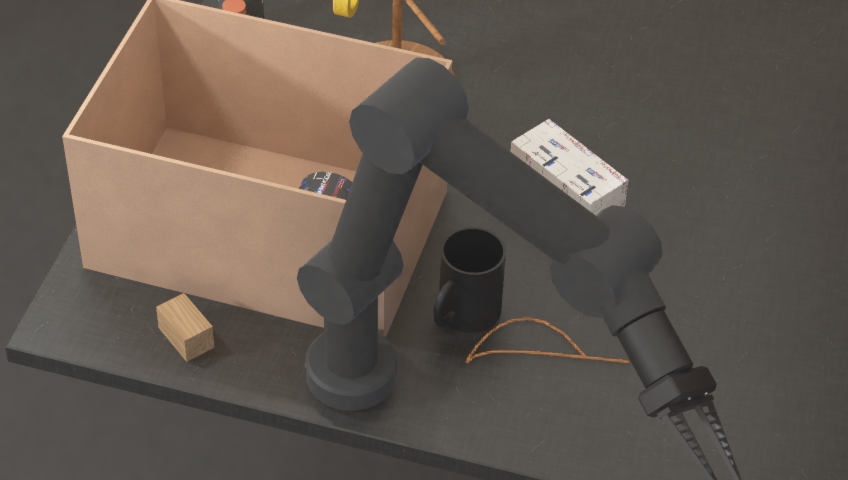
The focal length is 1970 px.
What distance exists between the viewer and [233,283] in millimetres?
2305

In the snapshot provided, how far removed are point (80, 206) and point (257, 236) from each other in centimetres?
22.1

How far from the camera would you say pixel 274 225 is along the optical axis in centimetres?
220.9

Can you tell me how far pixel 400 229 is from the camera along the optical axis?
2.243 m

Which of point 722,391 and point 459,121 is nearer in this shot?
point 459,121

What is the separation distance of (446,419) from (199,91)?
1.811ft

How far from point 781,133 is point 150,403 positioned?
1192 millimetres

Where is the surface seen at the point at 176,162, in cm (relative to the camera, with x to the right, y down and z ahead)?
(-27.5, -8.6, 218.5)

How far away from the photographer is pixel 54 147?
3607mm

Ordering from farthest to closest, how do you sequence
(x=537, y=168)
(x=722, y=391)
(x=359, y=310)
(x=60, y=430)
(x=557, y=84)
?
(x=60, y=430)
(x=557, y=84)
(x=537, y=168)
(x=722, y=391)
(x=359, y=310)

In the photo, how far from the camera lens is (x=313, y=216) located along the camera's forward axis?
217.9cm

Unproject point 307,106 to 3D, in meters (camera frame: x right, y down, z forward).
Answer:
(-0.144, -0.165, 2.430)

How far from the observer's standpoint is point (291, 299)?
7.527 feet

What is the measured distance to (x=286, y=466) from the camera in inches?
123.15

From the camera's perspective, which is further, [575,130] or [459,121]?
[575,130]

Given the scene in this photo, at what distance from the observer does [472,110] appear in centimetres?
257.2

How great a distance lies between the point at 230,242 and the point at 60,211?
4.316 ft
